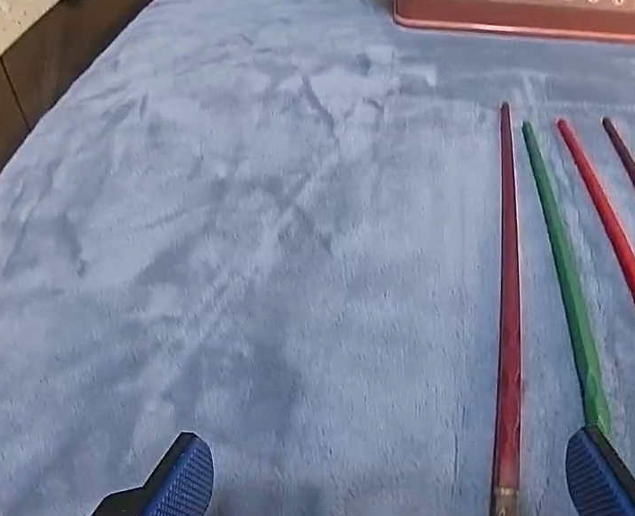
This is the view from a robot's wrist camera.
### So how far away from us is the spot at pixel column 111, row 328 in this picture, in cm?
20.1 cm

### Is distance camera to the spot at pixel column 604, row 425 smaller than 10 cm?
no

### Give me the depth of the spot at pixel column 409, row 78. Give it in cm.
29.3 cm

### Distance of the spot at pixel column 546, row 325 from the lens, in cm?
18.0 cm

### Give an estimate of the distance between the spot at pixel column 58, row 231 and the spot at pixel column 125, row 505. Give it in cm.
18.5 cm

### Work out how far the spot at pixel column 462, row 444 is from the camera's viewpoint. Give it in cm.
15.6 cm

